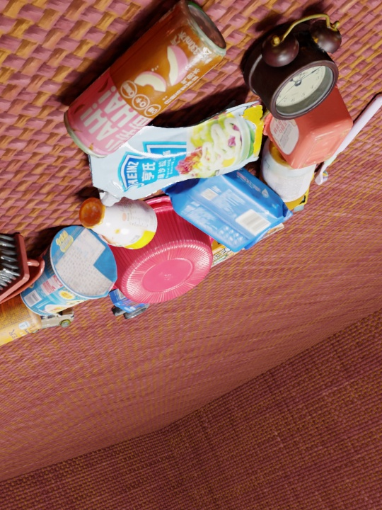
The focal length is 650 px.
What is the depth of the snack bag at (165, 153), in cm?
69.8
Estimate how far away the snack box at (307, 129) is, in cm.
72.6
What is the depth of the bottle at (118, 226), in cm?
77.4
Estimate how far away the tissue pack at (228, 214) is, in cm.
82.6
